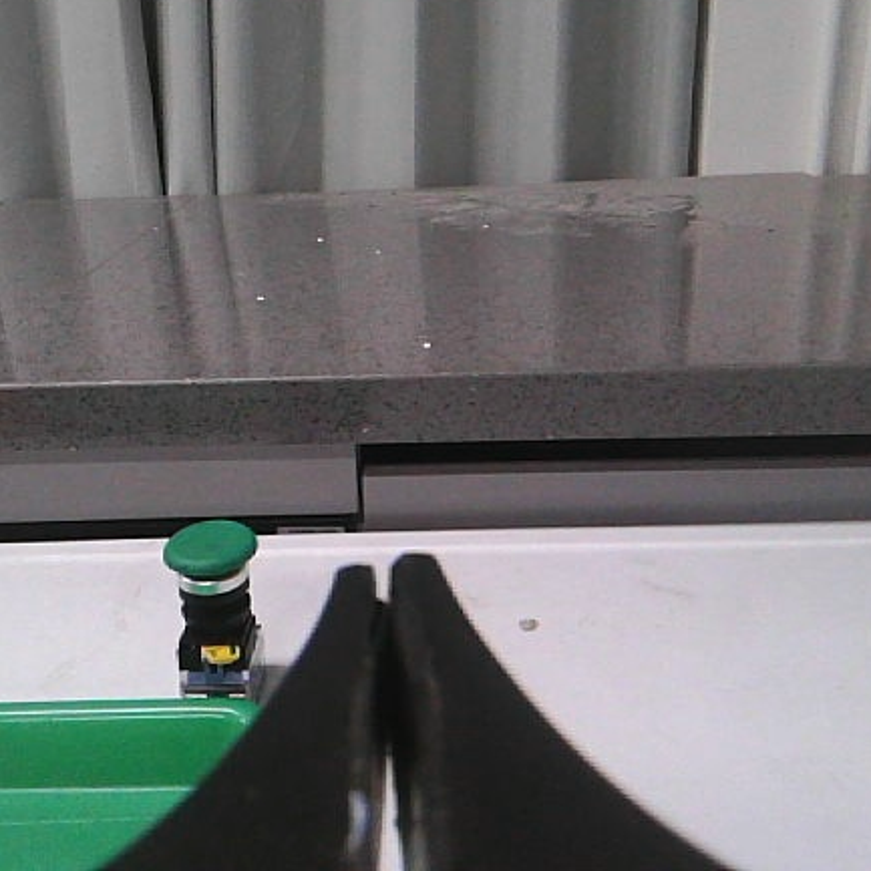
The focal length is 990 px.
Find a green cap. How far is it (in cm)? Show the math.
Position in the image: (214, 548)
Edge pixels: (163, 549), (254, 549)
Apparent size = 254 − 163 = 91 px
Physical size ≈ 3.8 cm
Distance from the camera = focal length × physical size ÷ apparent size = 990 × 3.8 ÷ 91 = 41.3 cm
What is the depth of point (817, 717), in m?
0.413
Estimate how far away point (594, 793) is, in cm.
6.8
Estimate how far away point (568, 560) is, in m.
0.536
